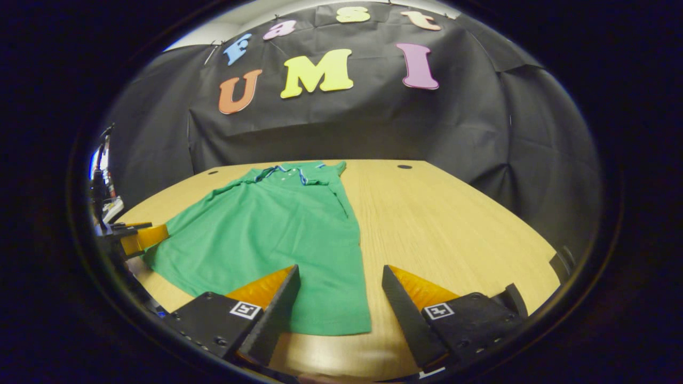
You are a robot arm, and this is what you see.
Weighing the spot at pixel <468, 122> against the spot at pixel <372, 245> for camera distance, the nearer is the spot at pixel <372, 245>.
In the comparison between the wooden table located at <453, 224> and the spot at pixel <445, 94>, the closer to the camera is the wooden table located at <453, 224>.
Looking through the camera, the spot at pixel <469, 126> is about 54.1 centimeters away.
